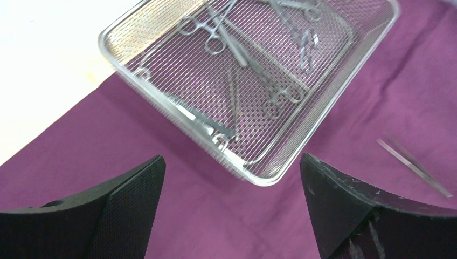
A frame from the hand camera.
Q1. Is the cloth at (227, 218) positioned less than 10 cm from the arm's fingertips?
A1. No.

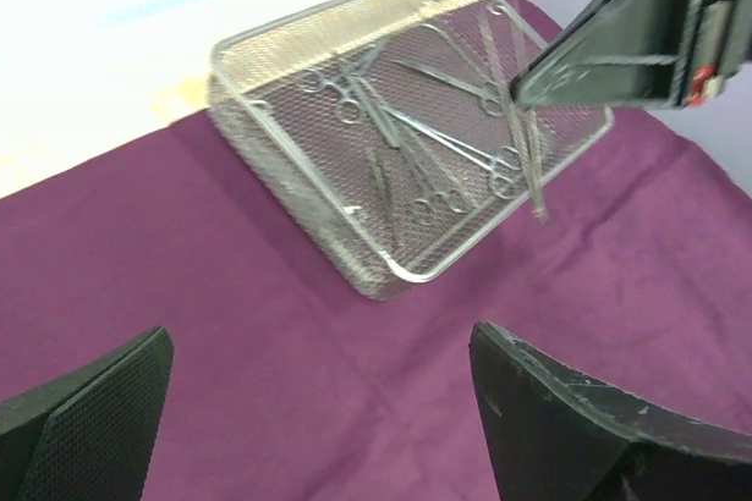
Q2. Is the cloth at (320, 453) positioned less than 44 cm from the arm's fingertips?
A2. Yes.

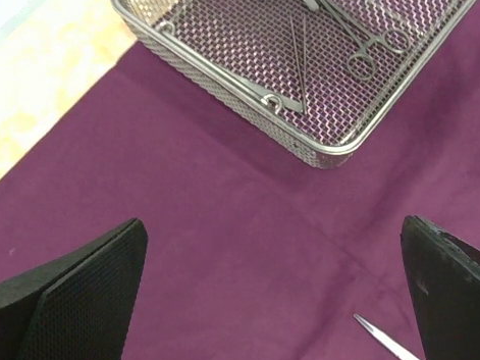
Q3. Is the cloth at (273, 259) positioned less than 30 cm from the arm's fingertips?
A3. Yes.

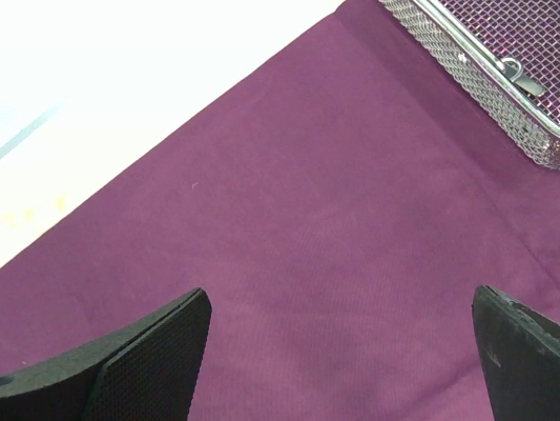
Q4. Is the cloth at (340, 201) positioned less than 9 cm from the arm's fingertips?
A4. No.

